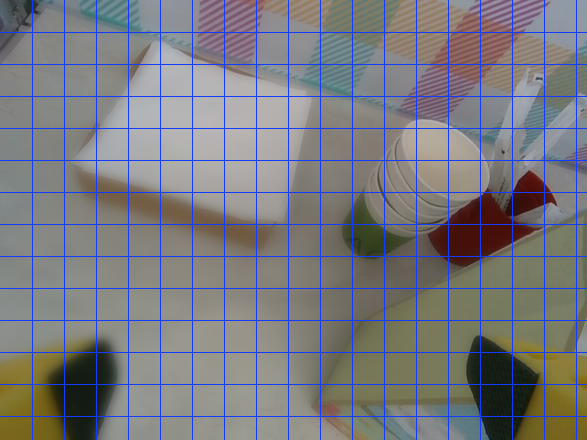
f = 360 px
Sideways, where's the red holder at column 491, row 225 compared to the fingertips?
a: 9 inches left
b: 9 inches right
b
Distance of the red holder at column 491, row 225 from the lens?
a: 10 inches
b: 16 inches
b
